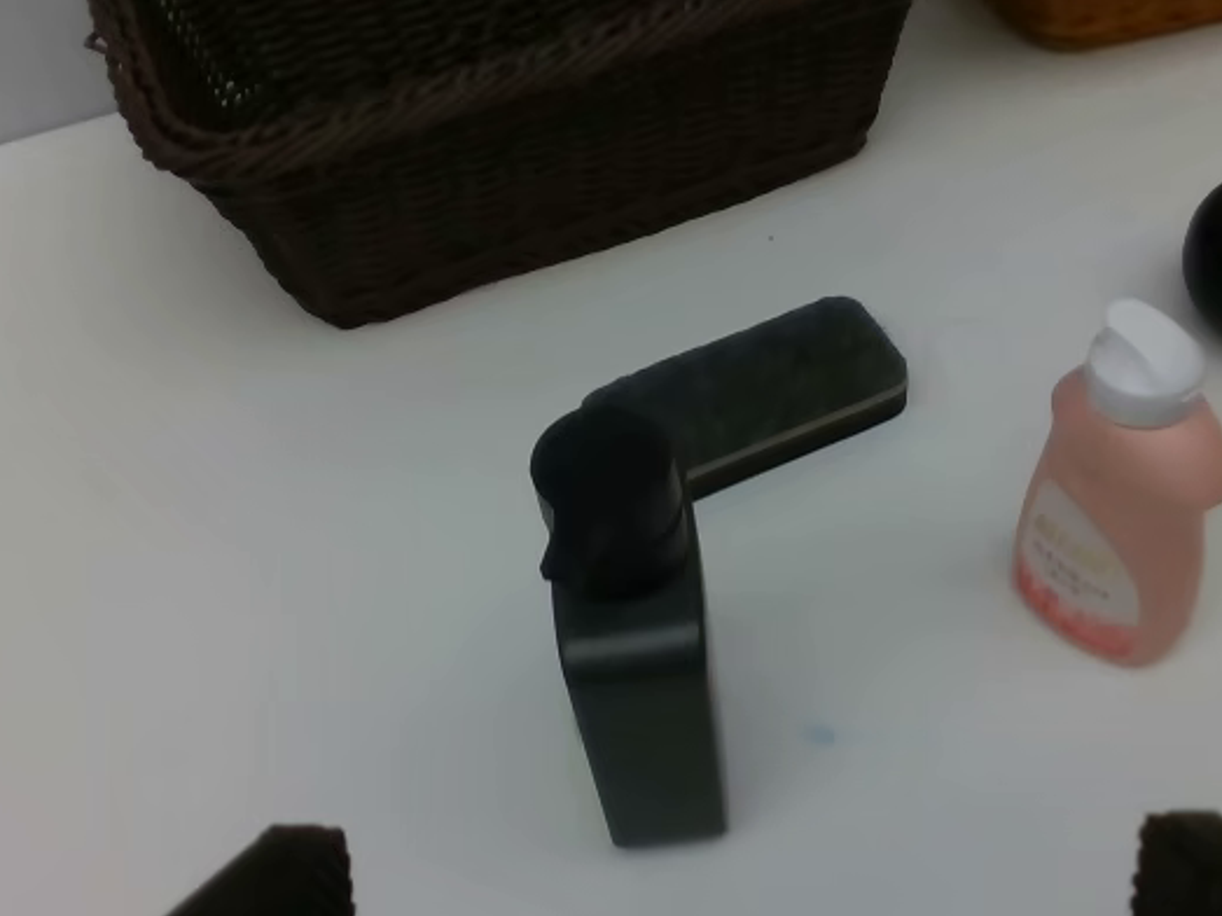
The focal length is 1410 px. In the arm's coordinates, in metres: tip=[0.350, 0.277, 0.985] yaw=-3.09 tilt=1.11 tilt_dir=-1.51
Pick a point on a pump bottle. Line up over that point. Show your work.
Pump bottle: pixel (634, 653)
Where the gripper would land: below the picture
Gap right in the picture ≈ -0.017 m
Gap up in the picture ≈ 0.101 m
Picture right, in the arm's axes = (cos(yaw), sin(yaw)) = (cos(-3.09), sin(-3.09)) = (-0.999, -0.052)
Picture up, in the arm's axes = (-sin(yaw), cos(yaw)) = (0.052, -0.999)
Move = gap right × picture right + gap up × picture up = -0.017 × (-0.999, -0.052) + 0.101 × (0.052, -0.999) = (0.022, -0.100) m
Target = tip + move = (0.350, 0.277) + (0.022, -0.100) = (0.372, 0.177) m
Distance to move = √(0.022² + (-0.100)²) = 0.102 m
Lined up to begin with (within 0.02 m)? 0.102 ≥ 0.02, so no
